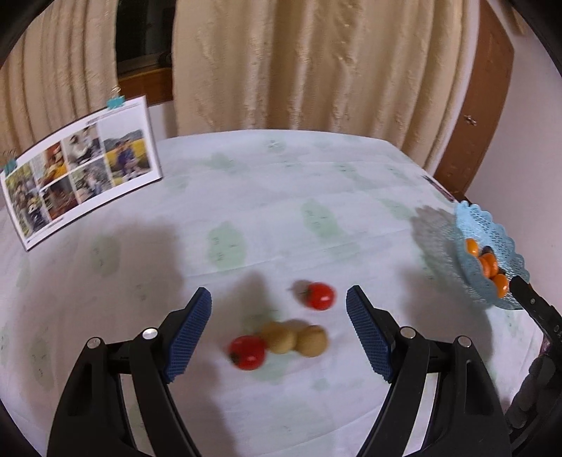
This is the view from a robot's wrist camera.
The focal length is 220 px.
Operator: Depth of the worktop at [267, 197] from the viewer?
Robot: Estimated at 29.6 cm.
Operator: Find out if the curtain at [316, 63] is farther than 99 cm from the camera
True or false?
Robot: False.
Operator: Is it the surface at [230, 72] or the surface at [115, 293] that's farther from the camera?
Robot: The surface at [230, 72] lies farther out.
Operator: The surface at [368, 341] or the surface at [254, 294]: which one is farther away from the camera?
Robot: I'd go with the surface at [254, 294].
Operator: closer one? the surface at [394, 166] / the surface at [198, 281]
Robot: Closer: the surface at [198, 281]
